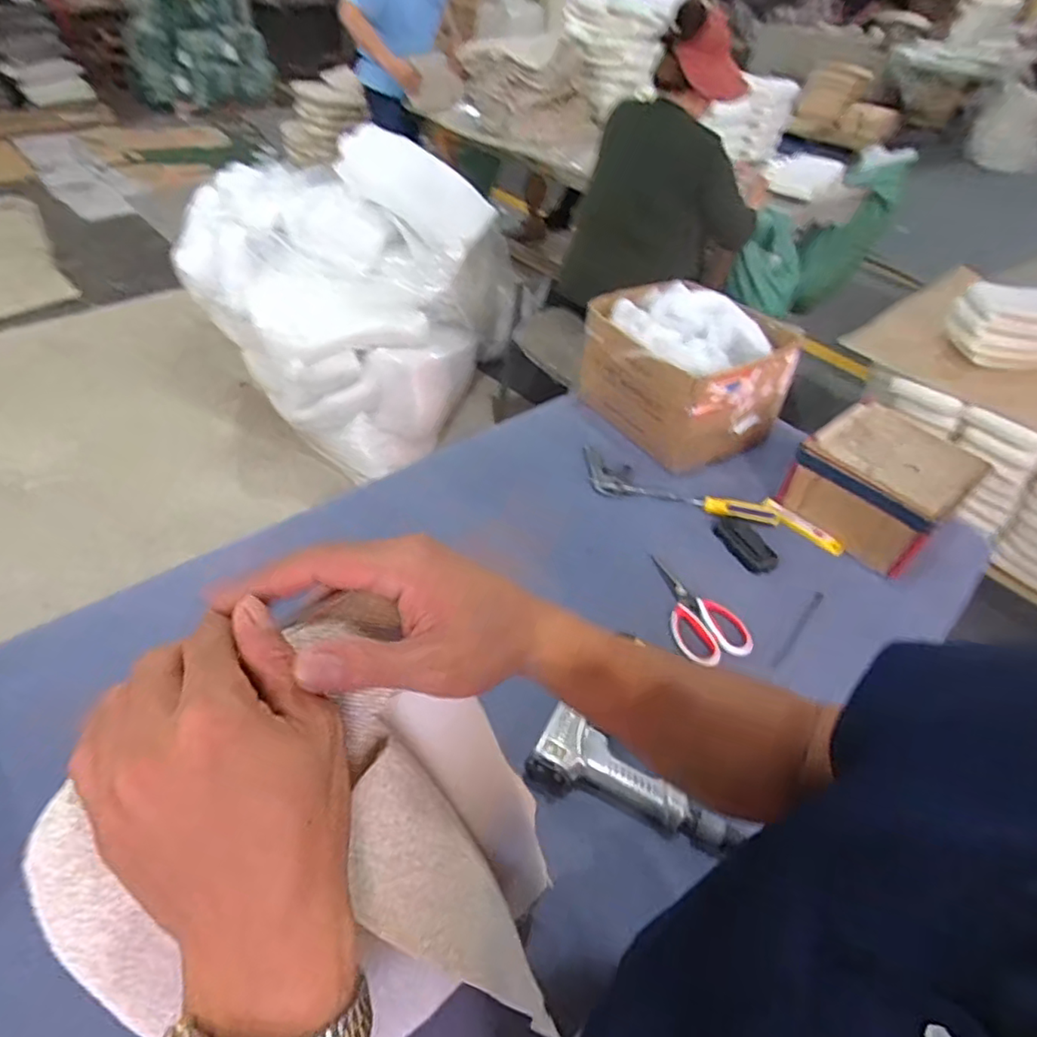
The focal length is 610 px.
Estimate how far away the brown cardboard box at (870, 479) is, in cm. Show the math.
Opposite edges: (809, 436), (934, 530)
Real span ≈ 24.5 cm
Span in the image = √((934 − 809)² + (530 − 436)²) = 156 px
Distance = focal length × real span ÷ span in the image = 610 × 24.5 ÷ 156 = 95.8 cm
